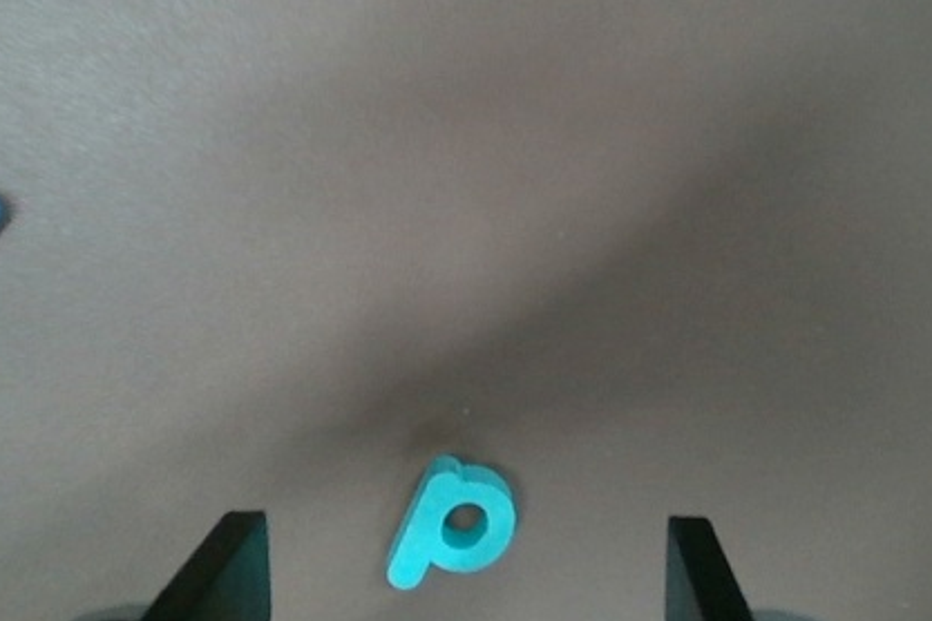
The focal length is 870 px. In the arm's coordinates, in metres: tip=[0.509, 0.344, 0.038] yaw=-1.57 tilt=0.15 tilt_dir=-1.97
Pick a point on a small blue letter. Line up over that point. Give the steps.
Small blue letter: pixel (452, 483)
Spot straight below the gripper: (459, 462)
Gap right in the picture ≈ -0.002 m
Gap up in the picture ≈ -0.004 m
Picture right, in the arm's axes = (cos(yaw), sin(yaw)) = (cos(-1.57), sin(-1.57)) = (0.001, -1.000)
Picture up, in the arm's axes = (-sin(yaw), cos(yaw)) = (1.000, 0.001)
Move = gap right · picture right + gap up · picture up = -0.002 · (0.001, -1.000) + (-0.004) · (1.000, 0.001) = (-0.004, 0.002) m
Goal = tip + move = (0.509, 0.344) + (-0.004, 0.002) = (0.505, 0.346) m
Distance to move = √((-0.004)² + 0.002²) = 0.004 m
Lined up already (within 0.02 m)? 0.004 < 0.02, so yes
